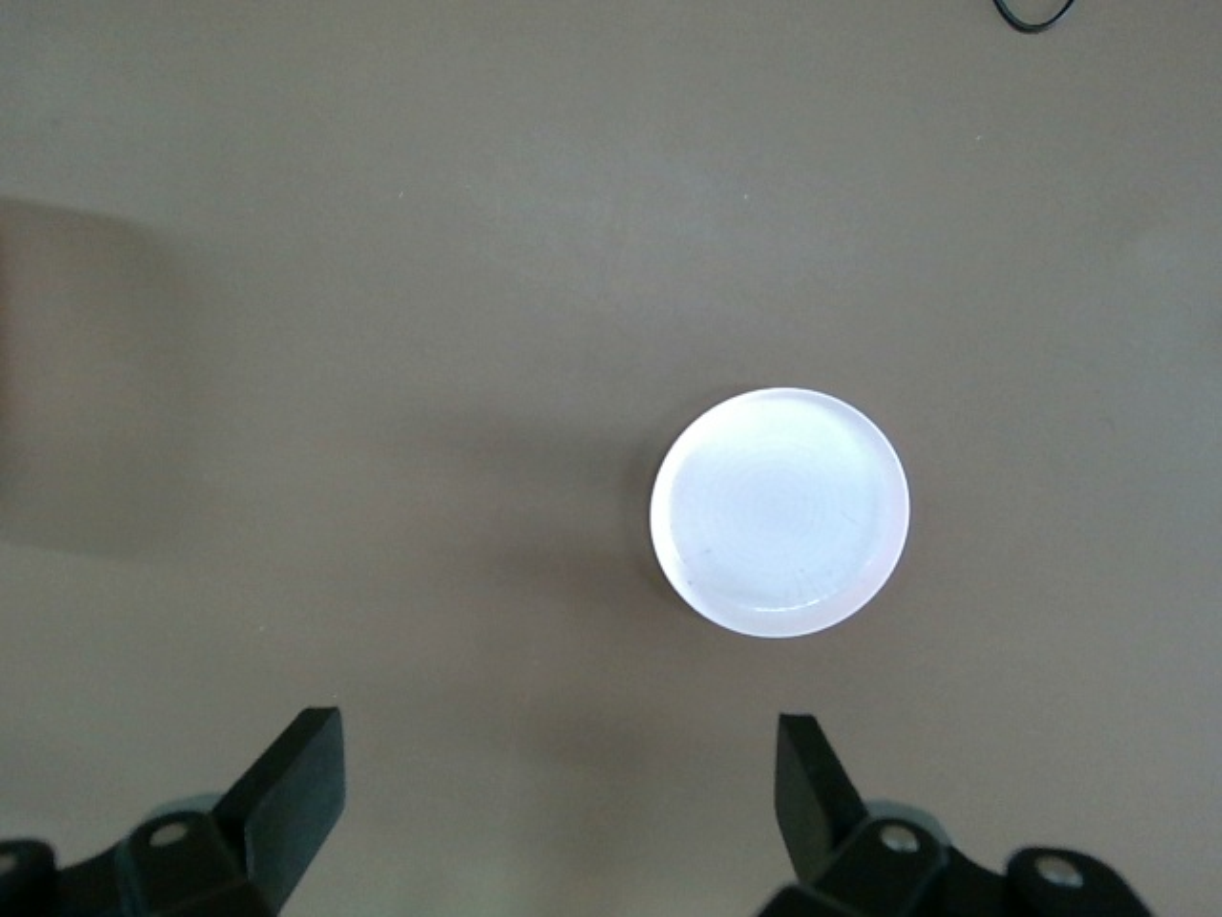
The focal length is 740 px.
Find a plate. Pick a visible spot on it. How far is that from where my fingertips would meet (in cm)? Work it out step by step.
Where the fingertips would meet: pixel (567, 730), depth: about 16.4 cm
Plate: pixel (778, 507), depth: about 54.2 cm
Forward = object depth - fingertip depth = 54.2 - 16.4 = 37.8 cm
Right of the fingertips: about 12.9 cm
Down from the fingertips: about -2.6 cm
Distance = sqrt(forward^2 + right^2 + down^2) = sqrt(37.8^2 + 12.9^2 + (-2.6)^2) = 40.0 cm
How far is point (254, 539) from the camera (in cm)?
56.8
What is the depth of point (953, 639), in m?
0.561
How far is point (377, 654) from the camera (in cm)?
58.1
